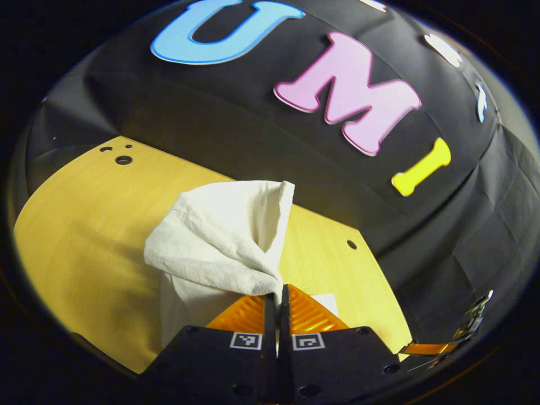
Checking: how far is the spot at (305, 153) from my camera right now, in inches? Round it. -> roughly 19 in
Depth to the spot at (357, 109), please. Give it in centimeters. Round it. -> roughly 37 cm
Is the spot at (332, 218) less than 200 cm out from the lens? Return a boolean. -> true
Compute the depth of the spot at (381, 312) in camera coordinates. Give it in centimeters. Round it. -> roughly 40 cm
